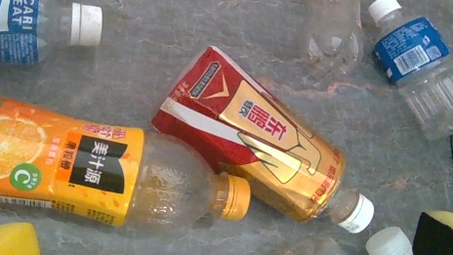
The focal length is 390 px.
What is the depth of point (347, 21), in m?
0.366
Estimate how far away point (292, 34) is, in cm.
40.5
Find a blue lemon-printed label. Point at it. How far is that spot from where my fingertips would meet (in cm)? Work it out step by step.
Where the fingertips would meet: at (224, 232), depth ≈ 9.4 cm
Blue lemon-printed label: at (414, 45), depth ≈ 38.4 cm
Forward = object depth − fingertip depth = 38.4 − 9.4 = 29.0 cm
Right of the fingertips ≈ 19.4 cm
Down from the fingertips ≈ -8.0 cm
Straight-line distance = √(forward² + right² + down²) = √(29.0² + 19.4² + (-8.0)²) = 35.8 cm
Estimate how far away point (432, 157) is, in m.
0.406
